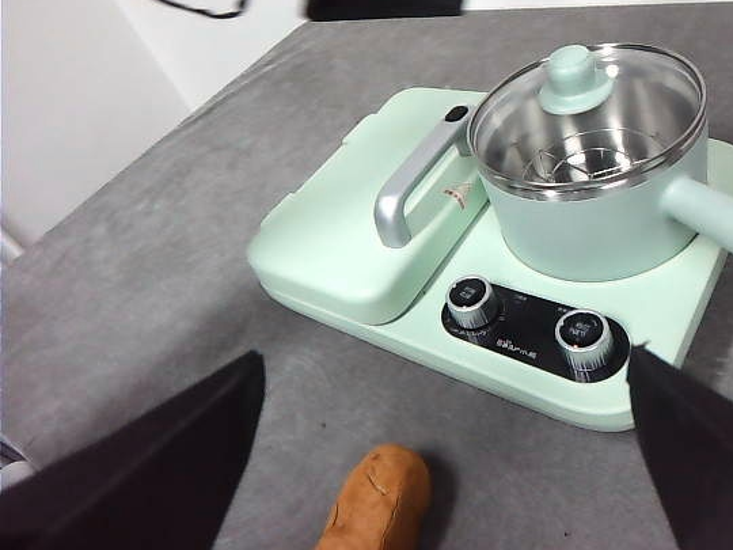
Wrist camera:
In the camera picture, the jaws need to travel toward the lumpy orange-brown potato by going down.
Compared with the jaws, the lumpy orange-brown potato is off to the left.
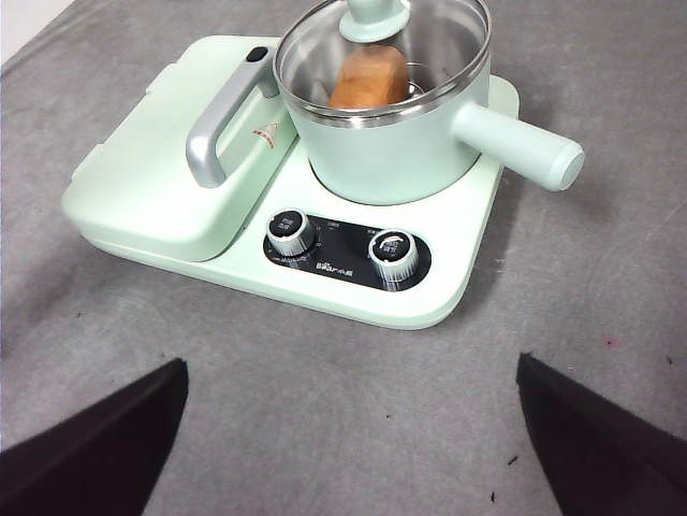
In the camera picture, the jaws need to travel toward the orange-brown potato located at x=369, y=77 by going up.
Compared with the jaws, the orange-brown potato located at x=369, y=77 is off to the right.
